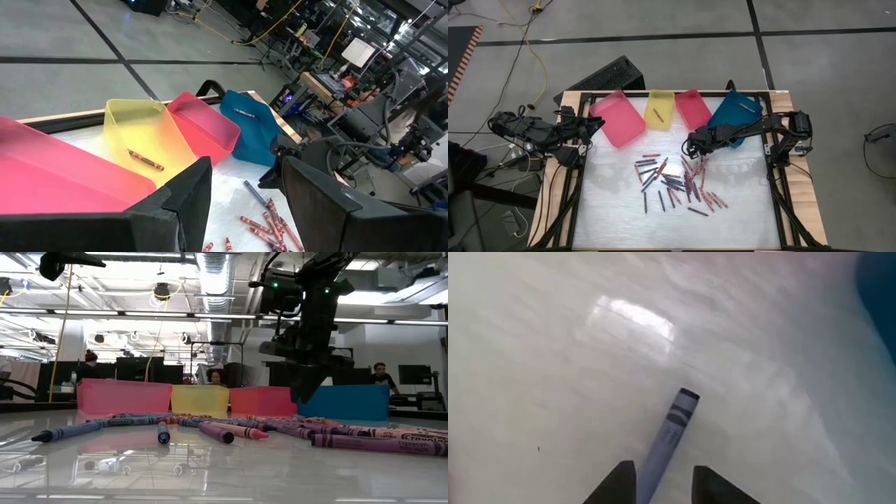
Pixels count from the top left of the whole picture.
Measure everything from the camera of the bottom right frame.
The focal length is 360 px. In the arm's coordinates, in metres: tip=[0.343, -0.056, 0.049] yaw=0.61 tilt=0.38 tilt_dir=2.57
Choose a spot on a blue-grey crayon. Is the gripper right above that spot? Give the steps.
Blue-grey crayon: at (668, 441)
Where the gripper would land: (669, 467)
Gap right in the image ≈ 0.000 m
Gap up in the image ≈ 0.010 m
Image right, in the arm's axes = (cos(yaw), sin(yaw)) = (cos(0.61), sin(0.61)) = (0.820, 0.573)
Image up, in the arm's axes = (-sin(yaw), cos(yaw)) = (-0.573, 0.820)
Move = gap right · image right + gap up · image up = 0.000 · (0.820, 0.573) + 0.010 · (-0.573, 0.820) = (-0.006, 0.008) m
Target = tip + move = (0.343, -0.056) + (-0.006, 0.008) = (0.337, -0.048) m
Length of the move = √((-0.006)² + 0.008²) = 0.010 m
Lined up (within 0.02 m)? 0.010 < 0.02, so yes
